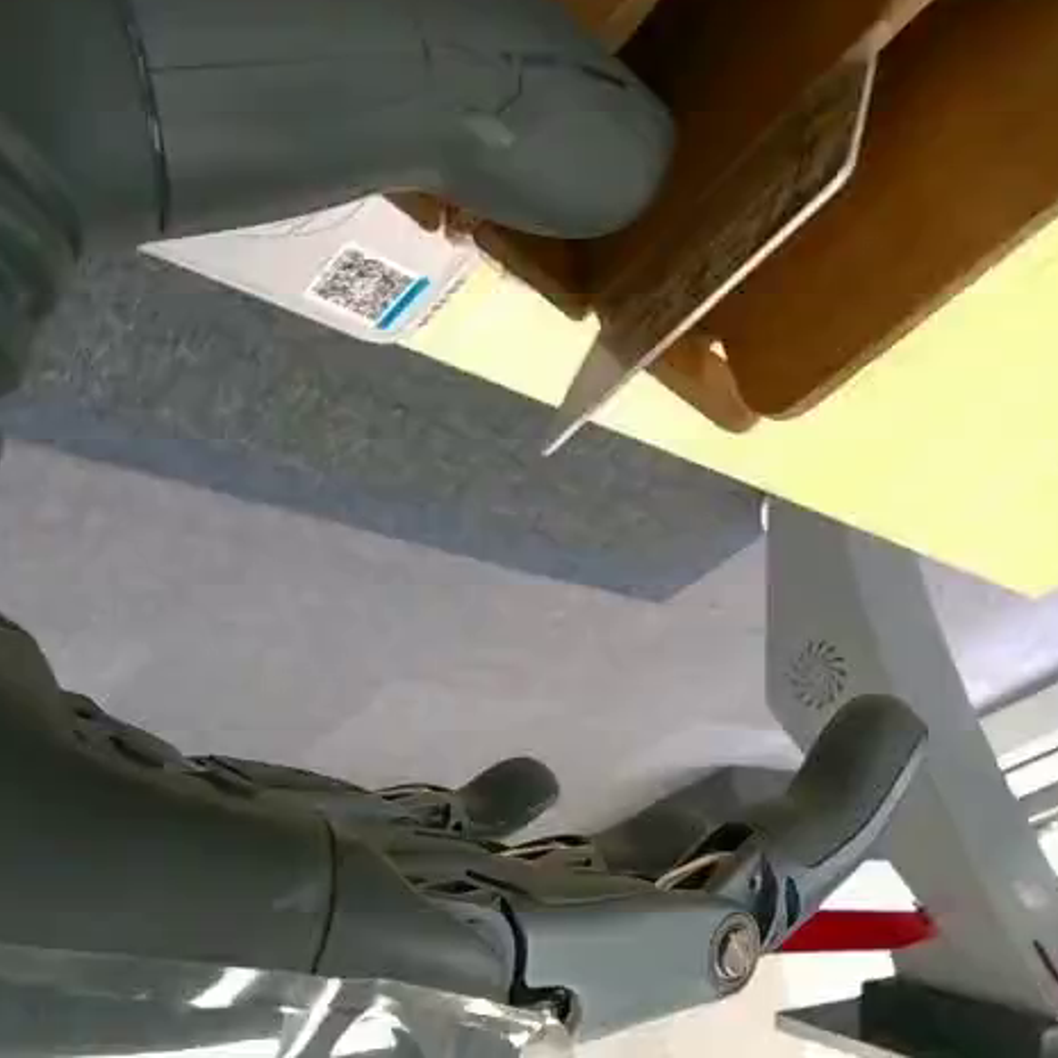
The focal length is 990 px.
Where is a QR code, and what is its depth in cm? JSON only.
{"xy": [362, 283], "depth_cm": 26.0}
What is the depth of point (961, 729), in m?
1.270
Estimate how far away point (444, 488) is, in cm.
166.6
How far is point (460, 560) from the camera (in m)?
1.873
